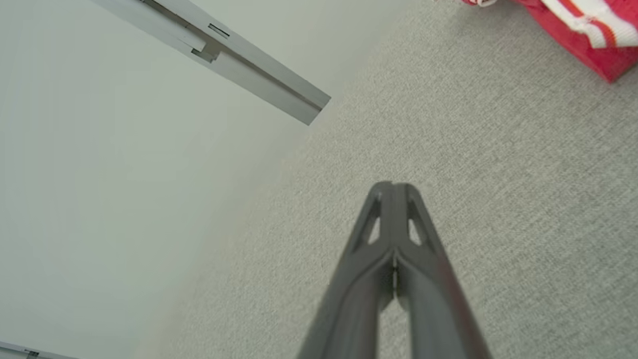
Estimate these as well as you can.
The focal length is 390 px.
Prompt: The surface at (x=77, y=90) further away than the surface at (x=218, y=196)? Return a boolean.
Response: false

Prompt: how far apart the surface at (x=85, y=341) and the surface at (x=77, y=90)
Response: 0.680 metres

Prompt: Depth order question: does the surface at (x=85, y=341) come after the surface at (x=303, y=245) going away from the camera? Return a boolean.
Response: true

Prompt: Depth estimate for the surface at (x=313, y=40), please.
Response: 0.686 metres

